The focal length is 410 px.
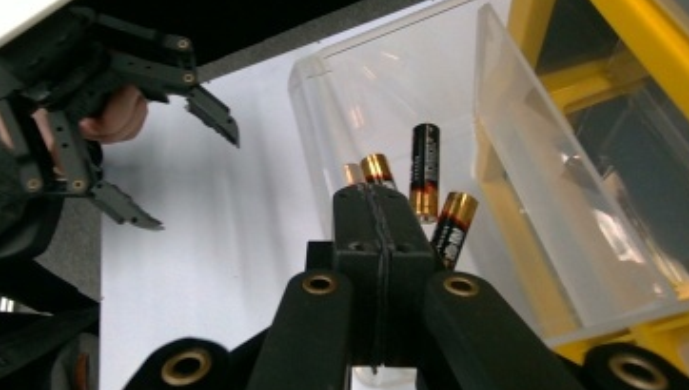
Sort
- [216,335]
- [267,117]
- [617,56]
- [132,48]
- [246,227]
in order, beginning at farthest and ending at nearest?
[267,117], [246,227], [216,335], [132,48], [617,56]

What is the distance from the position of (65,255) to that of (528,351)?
56.91 inches

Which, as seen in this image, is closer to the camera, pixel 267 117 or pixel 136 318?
pixel 136 318

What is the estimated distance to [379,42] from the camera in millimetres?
162

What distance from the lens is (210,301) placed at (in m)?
0.336

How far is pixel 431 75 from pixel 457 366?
6.07 inches

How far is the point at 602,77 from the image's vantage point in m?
0.214

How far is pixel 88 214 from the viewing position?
1246 mm

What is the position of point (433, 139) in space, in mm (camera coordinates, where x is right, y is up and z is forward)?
(44, 28, 210)

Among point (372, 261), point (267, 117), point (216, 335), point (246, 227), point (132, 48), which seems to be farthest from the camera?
point (267, 117)

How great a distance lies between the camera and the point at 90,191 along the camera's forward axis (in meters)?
0.218

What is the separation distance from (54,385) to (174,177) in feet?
0.826

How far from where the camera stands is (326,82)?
0.543 feet

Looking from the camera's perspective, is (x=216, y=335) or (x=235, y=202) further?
(x=235, y=202)

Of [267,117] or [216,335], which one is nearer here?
[216,335]

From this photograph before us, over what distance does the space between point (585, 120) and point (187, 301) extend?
1.015ft

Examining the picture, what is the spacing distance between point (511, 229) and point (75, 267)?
128.0 cm

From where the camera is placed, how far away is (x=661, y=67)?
11.5cm

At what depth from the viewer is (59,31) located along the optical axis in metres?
0.208

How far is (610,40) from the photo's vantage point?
0.640 feet

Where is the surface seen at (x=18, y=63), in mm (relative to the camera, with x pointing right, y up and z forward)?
(-165, 66, 198)

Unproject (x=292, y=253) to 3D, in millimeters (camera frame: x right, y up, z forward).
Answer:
(-43, -48, 339)

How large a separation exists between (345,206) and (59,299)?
0.593 meters
